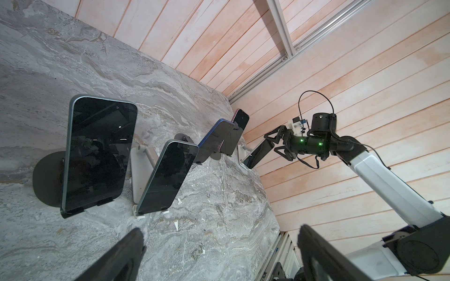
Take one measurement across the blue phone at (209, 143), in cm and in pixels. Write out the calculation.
Real span ≈ 14.4 cm
Opposite edges: (194, 162), (228, 121)
Span in pixels = √((228 − 194)² + (162 − 121)²) = 53 px
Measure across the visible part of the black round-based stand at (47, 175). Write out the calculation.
Real span ≈ 6.6 cm
Opposite edges: (45, 203), (49, 154)
Span in pixels = √((49 − 45)² + (203 − 154)²) = 49 px
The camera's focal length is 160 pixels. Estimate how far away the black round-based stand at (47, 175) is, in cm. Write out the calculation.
Depth = focal length × real span / span in pixels = 160 × 6.6 / 49 = 21.6 cm
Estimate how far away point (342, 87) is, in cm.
67.6
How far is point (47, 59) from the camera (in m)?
0.284
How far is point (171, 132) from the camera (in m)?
0.444
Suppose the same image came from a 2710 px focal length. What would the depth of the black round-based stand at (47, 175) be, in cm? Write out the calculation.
Depth = focal length × real span / span in pixels = 2710 × 6.6 / 49 = 365.0 cm
